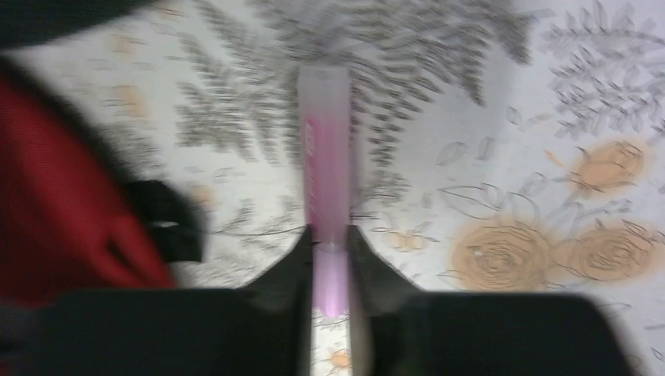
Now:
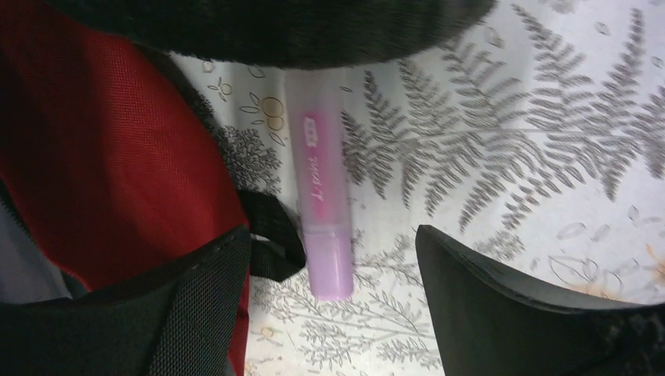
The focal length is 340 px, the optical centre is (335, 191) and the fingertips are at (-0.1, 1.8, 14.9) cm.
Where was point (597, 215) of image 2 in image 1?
[473, 128]
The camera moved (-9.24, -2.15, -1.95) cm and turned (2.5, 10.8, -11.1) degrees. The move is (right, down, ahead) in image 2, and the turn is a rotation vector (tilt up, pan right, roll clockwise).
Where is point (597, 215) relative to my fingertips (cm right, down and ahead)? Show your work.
Same point in image 1: (473, 128)
Lens distortion: small
Corrected for the turn = (473, 128) rotated by (-2.5, -10.8, 11.1) degrees = (410, 166)
Shift in x = 410 − 597 = -187 px
Pixels from centre = 410 − 335 = 75 px
Depth = (focal length × move right − pixels from centre × move ahead) ÷ shift = (340 × (-9.24) − 75 × (-1.95)) ÷ (-187) = (-3141.6 − (-146.25)) ÷ (-187) = -2995.35 ÷ (-187) = 16.0 cm
Right of the camera ≈ 12.5 cm
Down from the camera ≈ 1.1 cm
Offset = (right, down, depth) − fingertips = (12.5, 1.1, 16.0) − (-0.1, 1.8, 14.9) = (12.6, -0.7, 1.1) cm
Between the fingers? no
